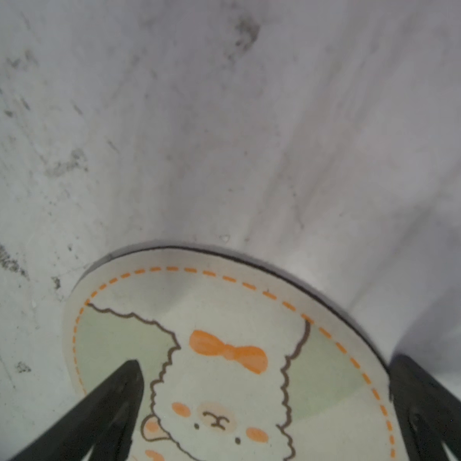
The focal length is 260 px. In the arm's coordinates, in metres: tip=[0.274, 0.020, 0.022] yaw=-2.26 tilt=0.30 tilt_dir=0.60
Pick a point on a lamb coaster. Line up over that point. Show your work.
Lamb coaster: pixel (238, 379)
Where the gripper would land: (272, 353)
Offset right in the picture ≈ -0.015 m
Offset up in the picture ≈ -0.018 m
Picture right, in the arm's axes = (cos(yaw), sin(yaw)) = (cos(-2.26), sin(-2.26)) = (-0.636, -0.772)
Picture up, in the arm's axes = (-sin(yaw), cos(yaw)) = (0.772, -0.636)
Move = offset right × picture right + offset up × picture up = -0.015 × (-0.636, -0.772) + (-0.018) × (0.772, -0.636) = (-0.004, 0.023) m
New position = tip + move = (0.274, 0.020) + (-0.004, 0.023) = (0.270, 0.043) m
Distance to move = √((-0.004)² + 0.023²) = 0.023 m
Lined up before the move (within 0.02 m)? 0.023 ≥ 0.02, so no
